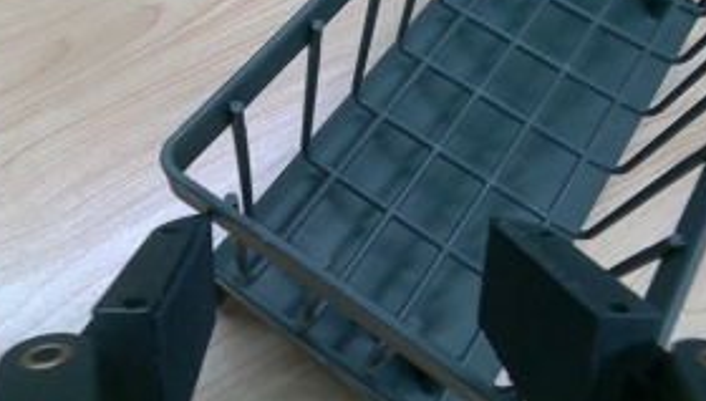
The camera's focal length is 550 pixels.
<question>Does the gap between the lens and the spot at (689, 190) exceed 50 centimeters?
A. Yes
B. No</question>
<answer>B</answer>
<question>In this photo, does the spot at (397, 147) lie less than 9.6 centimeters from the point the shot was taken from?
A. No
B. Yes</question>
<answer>A</answer>
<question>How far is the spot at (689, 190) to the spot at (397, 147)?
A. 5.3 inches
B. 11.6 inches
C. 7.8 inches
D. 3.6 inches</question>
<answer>A</answer>
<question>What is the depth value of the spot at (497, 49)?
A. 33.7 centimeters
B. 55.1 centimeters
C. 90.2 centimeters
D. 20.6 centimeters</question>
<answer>D</answer>
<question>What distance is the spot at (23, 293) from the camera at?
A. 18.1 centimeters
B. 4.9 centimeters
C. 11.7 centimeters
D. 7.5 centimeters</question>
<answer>A</answer>
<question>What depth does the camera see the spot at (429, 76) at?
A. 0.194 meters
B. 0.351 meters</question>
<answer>A</answer>
